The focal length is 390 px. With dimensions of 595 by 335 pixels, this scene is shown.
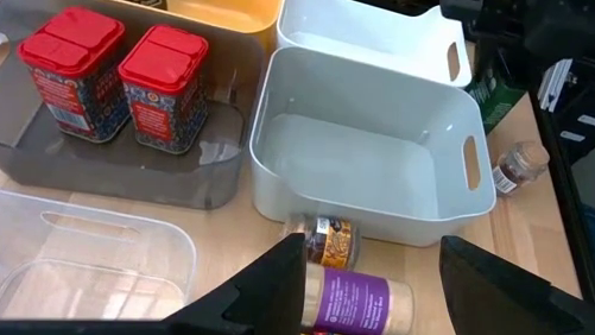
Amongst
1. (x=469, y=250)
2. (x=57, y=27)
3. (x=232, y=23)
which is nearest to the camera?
(x=469, y=250)

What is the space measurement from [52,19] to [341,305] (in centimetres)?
29.1

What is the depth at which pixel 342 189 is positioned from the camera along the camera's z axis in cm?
35.9

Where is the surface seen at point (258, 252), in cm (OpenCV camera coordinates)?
(-3.1, 6.9, 31.2)

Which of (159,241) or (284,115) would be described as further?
(284,115)

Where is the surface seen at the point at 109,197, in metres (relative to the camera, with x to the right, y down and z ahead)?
(-0.149, 0.025, 0.317)

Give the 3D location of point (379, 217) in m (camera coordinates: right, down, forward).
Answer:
(0.063, 0.039, 0.291)

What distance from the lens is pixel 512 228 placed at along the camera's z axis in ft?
1.215

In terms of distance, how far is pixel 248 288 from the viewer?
0.237ft

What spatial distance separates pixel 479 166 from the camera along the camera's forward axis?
312mm

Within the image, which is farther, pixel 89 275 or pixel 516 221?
pixel 516 221

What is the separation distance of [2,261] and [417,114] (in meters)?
0.357

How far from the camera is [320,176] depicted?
1.189ft

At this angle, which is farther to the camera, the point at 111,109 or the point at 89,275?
the point at 111,109

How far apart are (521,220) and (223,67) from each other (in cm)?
33.4

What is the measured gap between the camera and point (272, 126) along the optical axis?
15.09 inches

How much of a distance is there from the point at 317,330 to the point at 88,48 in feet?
0.834

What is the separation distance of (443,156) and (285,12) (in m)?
0.236

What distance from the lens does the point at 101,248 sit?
0.961ft

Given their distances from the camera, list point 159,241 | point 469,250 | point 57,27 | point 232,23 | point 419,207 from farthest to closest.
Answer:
point 232,23 → point 419,207 → point 57,27 → point 159,241 → point 469,250

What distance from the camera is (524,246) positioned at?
360 mm

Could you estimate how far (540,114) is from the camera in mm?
488

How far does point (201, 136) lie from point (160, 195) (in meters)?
0.079
